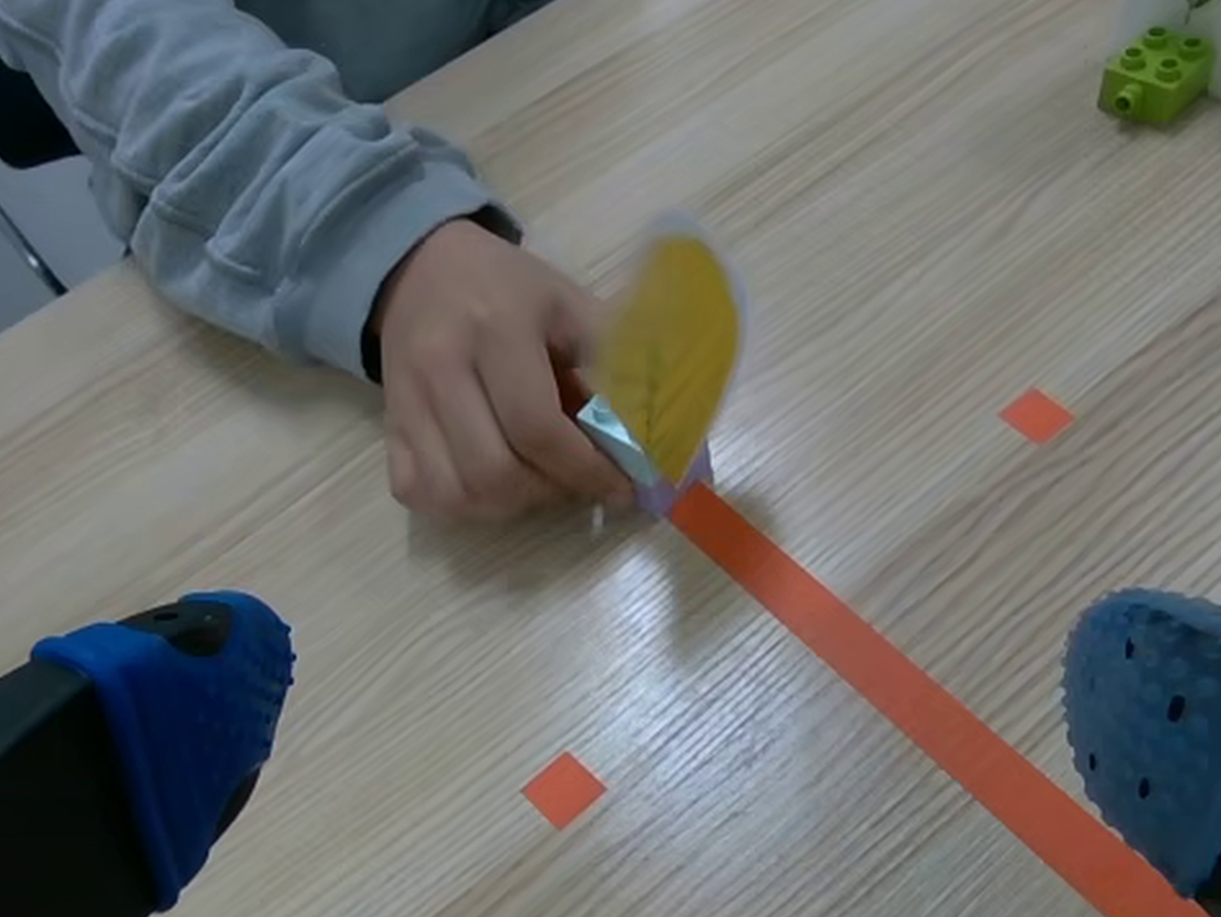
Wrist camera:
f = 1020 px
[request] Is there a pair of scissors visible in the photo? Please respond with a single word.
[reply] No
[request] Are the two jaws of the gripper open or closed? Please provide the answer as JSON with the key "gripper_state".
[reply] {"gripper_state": "open"}
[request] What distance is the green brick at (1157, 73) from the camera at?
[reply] 394 mm
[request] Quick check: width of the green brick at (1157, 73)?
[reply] 43 mm
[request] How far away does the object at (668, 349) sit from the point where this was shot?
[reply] 300 mm
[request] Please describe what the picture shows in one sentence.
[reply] A person in a grey long-sleeved garment holds a small object with a yellow leaf-shaped piece above a wood-grain table marked with orange strips and squares, while two blue-tipped gripper fingers appear in the foreground.
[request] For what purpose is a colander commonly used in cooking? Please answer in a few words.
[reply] Draining or rinsing food
